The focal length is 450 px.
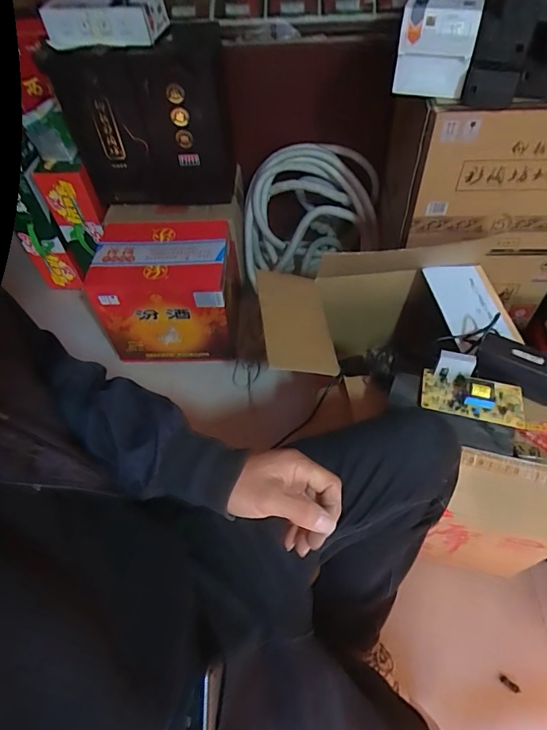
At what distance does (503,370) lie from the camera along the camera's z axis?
2.539 ft

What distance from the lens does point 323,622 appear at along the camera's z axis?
701mm

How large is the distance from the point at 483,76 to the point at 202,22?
61.4cm

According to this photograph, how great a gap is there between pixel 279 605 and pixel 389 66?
34.69 inches

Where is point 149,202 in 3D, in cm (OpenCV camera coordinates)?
(-32.7, -42.8, 118.3)

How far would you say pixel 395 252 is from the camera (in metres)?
0.91

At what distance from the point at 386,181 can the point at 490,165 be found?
0.30 metres

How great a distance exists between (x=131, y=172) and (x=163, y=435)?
35.53 inches

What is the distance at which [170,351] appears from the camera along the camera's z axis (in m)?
1.18

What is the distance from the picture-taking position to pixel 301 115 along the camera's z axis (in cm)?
112.5

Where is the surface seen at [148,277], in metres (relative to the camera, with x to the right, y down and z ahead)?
(-0.287, -0.201, 1.031)

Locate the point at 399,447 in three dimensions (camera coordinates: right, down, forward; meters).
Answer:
(0.156, 0.102, 0.556)

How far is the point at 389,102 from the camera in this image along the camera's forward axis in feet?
2.78

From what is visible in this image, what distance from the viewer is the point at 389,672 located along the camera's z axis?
0.72 metres

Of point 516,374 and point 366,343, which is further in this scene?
point 366,343

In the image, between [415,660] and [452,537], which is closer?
[452,537]

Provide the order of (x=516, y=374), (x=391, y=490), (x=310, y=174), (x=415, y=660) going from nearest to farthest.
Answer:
1. (x=391, y=490)
2. (x=516, y=374)
3. (x=415, y=660)
4. (x=310, y=174)

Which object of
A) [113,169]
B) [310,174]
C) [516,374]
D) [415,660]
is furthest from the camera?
[310,174]

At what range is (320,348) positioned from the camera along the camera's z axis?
844mm

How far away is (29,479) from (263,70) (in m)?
1.10

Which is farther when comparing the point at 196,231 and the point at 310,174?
the point at 310,174

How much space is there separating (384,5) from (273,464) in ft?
3.52

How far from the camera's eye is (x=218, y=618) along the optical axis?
1.315ft
